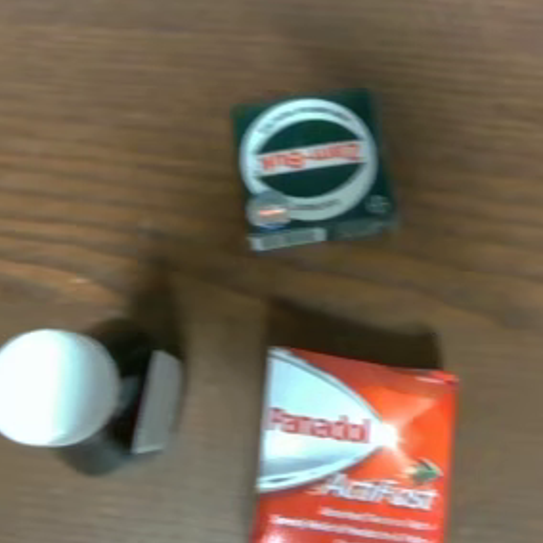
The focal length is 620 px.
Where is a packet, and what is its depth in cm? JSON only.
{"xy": [360, 417], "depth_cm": 22.7}
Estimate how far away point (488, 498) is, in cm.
24.7
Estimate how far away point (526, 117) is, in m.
0.293
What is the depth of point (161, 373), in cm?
22.3
